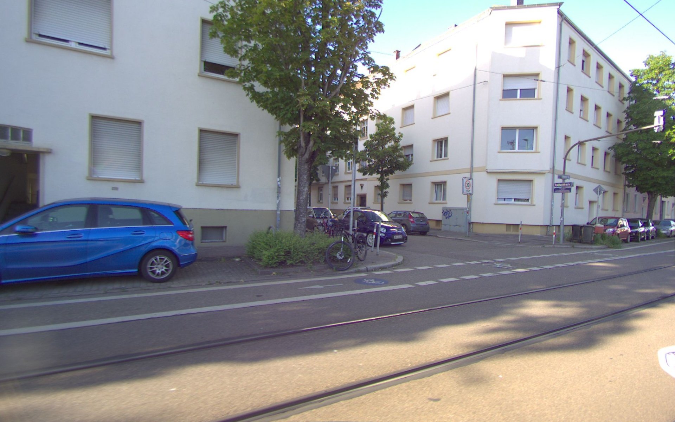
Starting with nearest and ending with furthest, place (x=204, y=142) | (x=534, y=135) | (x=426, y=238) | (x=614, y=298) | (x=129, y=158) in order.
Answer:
(x=614, y=298) < (x=129, y=158) < (x=204, y=142) < (x=426, y=238) < (x=534, y=135)

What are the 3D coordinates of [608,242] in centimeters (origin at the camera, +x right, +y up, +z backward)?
(1366, -141, -1762)

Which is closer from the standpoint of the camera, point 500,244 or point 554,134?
point 500,244

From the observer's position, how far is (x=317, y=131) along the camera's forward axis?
8.87m

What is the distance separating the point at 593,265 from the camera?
973 centimetres

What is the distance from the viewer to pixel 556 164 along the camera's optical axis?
23236 mm

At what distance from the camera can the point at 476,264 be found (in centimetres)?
922

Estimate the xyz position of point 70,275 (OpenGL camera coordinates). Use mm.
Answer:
(-5144, -1136, -6617)

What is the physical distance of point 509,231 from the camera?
21.5 metres

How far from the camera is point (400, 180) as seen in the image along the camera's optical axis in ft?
98.1

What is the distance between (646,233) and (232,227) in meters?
29.7

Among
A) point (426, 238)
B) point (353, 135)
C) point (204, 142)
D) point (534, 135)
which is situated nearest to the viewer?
point (353, 135)

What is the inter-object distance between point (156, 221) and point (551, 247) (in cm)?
1429

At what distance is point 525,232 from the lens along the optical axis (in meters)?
21.0

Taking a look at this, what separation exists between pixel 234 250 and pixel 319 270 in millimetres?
2723

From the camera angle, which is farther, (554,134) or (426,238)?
(554,134)

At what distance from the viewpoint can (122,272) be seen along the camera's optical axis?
6975 mm

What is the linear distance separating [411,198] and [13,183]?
23.8 m

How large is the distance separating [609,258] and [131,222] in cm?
1386

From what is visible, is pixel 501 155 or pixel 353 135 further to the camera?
pixel 501 155

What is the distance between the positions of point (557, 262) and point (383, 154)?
685 inches

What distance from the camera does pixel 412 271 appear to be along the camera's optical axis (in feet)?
26.1

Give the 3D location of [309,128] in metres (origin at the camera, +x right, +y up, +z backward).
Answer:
(-0.81, 2.13, -9.03)
